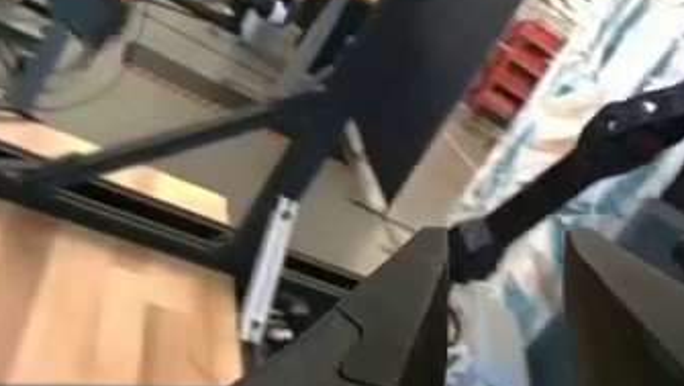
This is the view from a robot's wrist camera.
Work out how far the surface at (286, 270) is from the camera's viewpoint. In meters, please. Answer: 0.820
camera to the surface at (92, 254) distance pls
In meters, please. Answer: 0.688
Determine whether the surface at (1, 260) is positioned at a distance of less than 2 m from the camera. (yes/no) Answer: Yes.
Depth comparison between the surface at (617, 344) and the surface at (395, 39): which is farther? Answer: surface at (395, 39)
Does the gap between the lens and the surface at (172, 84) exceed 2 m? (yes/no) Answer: Yes.
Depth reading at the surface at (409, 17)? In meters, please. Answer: 0.670
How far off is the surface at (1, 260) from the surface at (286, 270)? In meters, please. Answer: 0.303
